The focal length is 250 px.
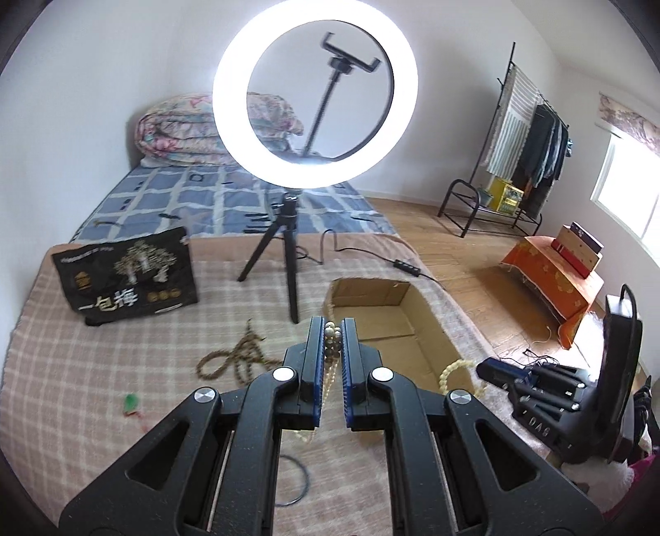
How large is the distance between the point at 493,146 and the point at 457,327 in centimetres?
174.3

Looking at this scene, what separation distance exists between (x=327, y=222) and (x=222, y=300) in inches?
16.80

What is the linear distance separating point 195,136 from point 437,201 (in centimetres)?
206.4

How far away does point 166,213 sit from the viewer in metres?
0.59

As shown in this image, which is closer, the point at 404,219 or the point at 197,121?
the point at 197,121

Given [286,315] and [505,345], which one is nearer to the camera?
[286,315]

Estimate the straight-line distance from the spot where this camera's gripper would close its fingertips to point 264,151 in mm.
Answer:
228

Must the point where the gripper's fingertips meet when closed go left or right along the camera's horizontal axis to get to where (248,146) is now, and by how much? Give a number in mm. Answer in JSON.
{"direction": "left", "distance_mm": 92}

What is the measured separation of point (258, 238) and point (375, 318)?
1.060 ft

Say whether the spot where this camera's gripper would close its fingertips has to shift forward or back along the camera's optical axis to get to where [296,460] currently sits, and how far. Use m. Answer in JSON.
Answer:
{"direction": "forward", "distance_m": 0.100}

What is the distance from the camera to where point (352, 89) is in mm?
1392

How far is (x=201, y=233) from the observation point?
1.856ft

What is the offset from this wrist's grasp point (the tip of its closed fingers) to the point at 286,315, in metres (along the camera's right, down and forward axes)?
(-0.075, 0.060, 0.293)

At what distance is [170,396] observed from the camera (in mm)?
249

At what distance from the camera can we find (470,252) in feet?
5.24

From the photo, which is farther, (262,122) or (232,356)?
(262,122)

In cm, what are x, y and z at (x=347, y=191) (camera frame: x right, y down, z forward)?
(7.1, -29.1, 104.9)

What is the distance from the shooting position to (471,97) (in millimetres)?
1577

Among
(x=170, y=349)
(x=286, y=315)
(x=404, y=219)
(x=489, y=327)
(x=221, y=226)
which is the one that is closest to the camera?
(x=170, y=349)

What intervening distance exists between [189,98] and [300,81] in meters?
0.76

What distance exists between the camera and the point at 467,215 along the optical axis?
7.238 ft

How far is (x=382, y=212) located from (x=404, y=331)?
1436 millimetres

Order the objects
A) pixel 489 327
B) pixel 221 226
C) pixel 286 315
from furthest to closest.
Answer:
pixel 489 327 > pixel 221 226 > pixel 286 315

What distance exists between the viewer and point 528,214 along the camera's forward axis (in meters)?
1.96

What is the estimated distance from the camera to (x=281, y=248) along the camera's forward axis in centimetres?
57.0

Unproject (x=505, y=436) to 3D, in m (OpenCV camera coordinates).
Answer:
(0.046, 0.046, 0.042)

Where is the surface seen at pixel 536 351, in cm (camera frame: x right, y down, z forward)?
(103.8, 46.3, 90.4)
